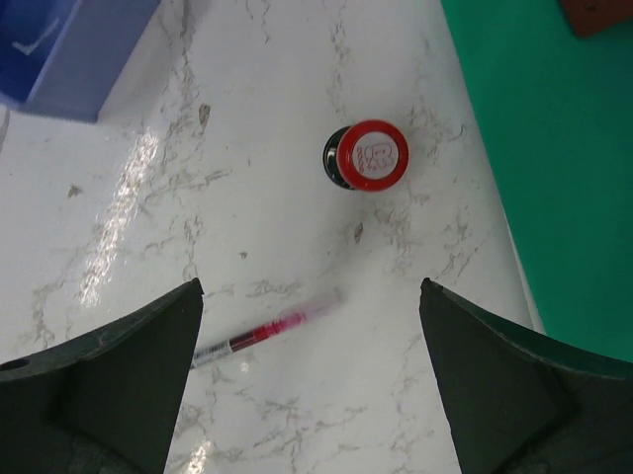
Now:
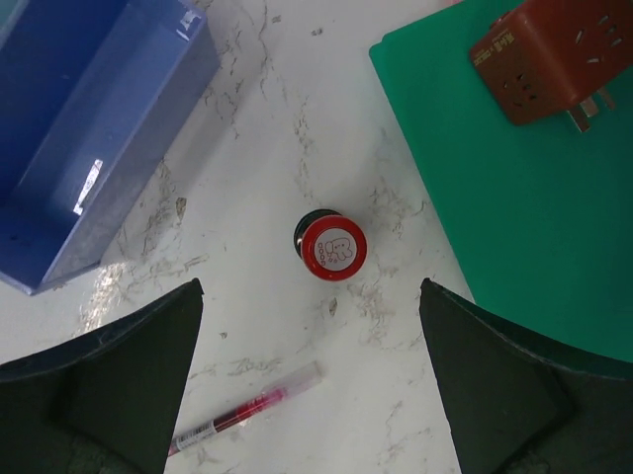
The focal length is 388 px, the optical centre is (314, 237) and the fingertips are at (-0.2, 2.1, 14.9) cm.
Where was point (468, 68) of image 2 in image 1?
out of view
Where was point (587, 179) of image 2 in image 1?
out of view
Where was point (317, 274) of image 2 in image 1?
[352, 183]
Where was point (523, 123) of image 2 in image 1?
[588, 36]
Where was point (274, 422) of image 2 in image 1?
[290, 345]
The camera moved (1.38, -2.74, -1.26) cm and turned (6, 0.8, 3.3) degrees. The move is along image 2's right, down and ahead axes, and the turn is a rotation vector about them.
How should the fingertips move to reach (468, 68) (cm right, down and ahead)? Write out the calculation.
In image 1: out of view, so can't triangulate
Depth by eye ≈ 24.0 cm
Right of the camera ≈ 9.6 cm
Down from the camera ≈ -10.6 cm
Offset = (right, down, depth) − fingertips = (9.6, -10.6, 24.0) − (-0.2, 2.1, 14.9) = (9.8, -12.7, 9.1) cm
Between the fingers? no
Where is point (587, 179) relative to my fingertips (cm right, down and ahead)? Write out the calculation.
In image 1: out of view, so can't triangulate
Depth by eye ≈ 24.9 cm
Right of the camera ≈ 17.8 cm
Down from the camera ≈ -3.8 cm
Offset = (right, down, depth) − fingertips = (17.8, -3.8, 24.9) − (-0.2, 2.1, 14.9) = (18.0, -5.9, 10.0) cm
Between the fingers? no
